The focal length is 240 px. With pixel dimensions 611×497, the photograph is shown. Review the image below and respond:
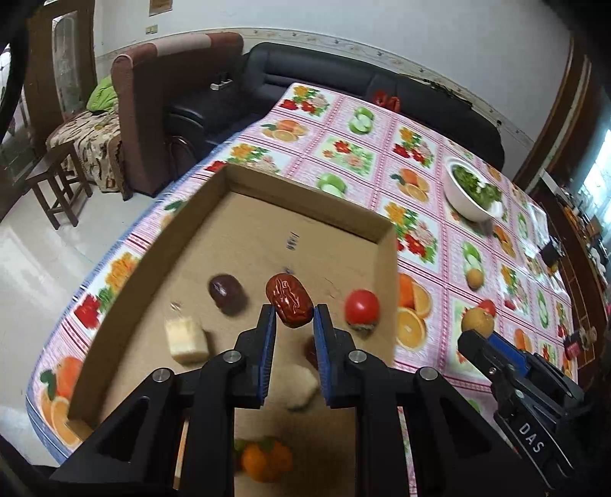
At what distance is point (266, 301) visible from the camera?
0.653ft

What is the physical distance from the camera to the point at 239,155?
12.86 inches

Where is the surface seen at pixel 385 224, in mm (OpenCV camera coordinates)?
(102, -29, 247)

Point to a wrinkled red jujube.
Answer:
[290,303]

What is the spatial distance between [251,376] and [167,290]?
0.150 meters

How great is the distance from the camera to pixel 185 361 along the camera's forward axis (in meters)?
0.145

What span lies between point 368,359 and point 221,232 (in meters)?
0.198

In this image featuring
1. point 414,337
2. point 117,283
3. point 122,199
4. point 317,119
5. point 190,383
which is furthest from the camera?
point 122,199

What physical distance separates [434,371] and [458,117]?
1.625 metres

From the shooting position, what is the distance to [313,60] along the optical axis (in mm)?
1085

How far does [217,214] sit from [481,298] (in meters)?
0.364

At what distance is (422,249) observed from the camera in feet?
0.919

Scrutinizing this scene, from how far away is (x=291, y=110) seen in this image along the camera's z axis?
0.418m

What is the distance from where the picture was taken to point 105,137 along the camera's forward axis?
0.993m

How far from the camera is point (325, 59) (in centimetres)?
107.9

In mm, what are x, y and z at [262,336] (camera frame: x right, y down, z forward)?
(-13, 36, 94)

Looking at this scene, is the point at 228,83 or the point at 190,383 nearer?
the point at 190,383

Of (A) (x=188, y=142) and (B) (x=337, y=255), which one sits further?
(A) (x=188, y=142)
